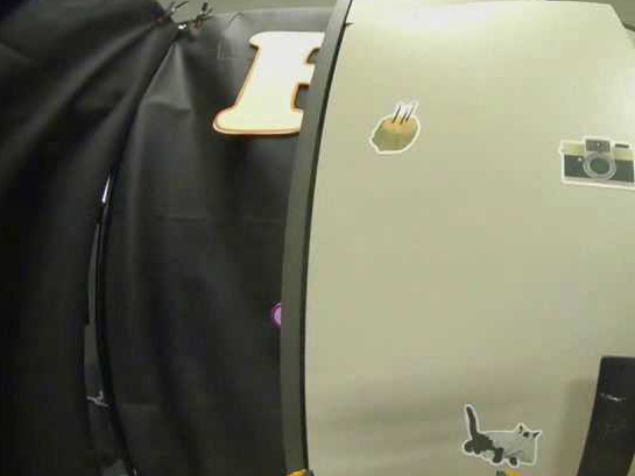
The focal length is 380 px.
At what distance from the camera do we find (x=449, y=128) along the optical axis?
245 mm

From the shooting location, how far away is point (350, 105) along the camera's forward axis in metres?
0.28

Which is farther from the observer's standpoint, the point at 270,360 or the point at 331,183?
the point at 270,360

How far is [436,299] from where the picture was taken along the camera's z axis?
0.23m

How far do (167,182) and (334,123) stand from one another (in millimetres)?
463

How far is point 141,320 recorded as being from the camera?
0.59 m

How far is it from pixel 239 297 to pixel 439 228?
46.3 cm

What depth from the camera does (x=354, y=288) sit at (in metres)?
0.25

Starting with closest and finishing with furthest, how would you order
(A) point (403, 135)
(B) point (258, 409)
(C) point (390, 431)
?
(C) point (390, 431)
(A) point (403, 135)
(B) point (258, 409)

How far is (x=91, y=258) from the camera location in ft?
1.90

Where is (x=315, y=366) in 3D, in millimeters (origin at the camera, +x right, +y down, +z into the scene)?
(-4, 102, 251)

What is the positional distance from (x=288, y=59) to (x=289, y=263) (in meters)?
0.58

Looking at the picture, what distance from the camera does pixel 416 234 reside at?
0.24 meters

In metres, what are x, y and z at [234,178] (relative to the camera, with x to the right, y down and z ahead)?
(-0.149, -0.122, 0.648)

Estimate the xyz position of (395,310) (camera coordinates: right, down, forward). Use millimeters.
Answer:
(51, 53, 235)

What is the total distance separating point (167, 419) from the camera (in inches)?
22.50

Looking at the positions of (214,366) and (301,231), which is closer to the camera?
(301,231)

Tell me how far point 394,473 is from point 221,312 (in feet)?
1.53

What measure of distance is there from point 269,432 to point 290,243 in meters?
0.50

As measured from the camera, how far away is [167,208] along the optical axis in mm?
638

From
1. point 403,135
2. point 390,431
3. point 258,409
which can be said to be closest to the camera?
point 390,431

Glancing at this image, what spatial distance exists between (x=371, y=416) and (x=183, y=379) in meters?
0.48
